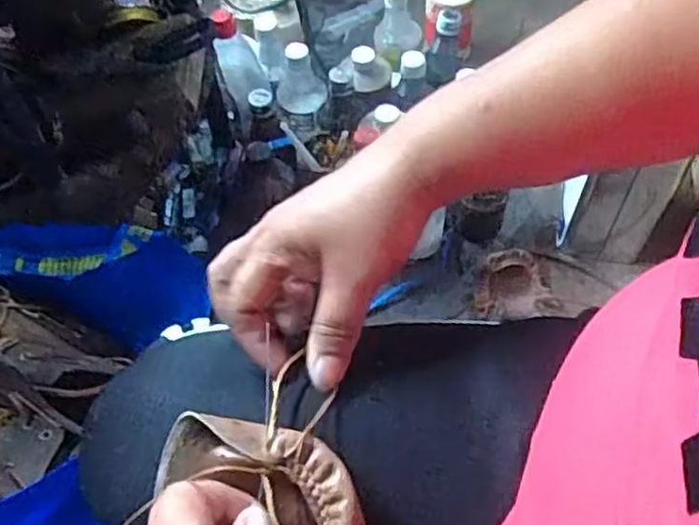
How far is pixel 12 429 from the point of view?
59.9 cm

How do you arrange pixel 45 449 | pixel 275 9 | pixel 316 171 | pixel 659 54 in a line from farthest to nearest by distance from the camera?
pixel 275 9
pixel 316 171
pixel 45 449
pixel 659 54

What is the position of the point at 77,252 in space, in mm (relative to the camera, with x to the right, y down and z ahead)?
(-244, -9, 637)

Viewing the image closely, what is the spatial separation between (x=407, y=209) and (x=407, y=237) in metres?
0.014

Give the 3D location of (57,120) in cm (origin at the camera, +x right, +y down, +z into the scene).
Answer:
(-25.2, -12.3, 60.8)

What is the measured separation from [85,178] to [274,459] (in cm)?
40.9

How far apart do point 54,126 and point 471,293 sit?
0.509 meters

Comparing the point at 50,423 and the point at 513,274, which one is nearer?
the point at 50,423

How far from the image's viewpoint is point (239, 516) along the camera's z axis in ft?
0.962

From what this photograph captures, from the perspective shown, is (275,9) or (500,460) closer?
(500,460)

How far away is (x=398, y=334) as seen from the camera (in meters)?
0.391

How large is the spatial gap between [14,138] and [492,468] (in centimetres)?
48.8

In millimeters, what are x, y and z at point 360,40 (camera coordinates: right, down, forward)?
(19, -377, 1164)

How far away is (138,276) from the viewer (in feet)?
2.066

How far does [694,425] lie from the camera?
0.583 ft

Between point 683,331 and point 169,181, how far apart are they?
73.9 centimetres

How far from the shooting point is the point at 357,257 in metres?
0.325

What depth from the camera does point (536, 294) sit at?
84.5 centimetres

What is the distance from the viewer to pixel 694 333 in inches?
7.37

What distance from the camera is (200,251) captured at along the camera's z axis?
86.9 cm

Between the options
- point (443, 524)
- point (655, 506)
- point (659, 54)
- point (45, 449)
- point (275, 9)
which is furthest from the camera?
point (275, 9)

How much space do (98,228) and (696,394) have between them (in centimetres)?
55.5

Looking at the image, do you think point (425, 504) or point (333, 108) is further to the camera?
point (333, 108)
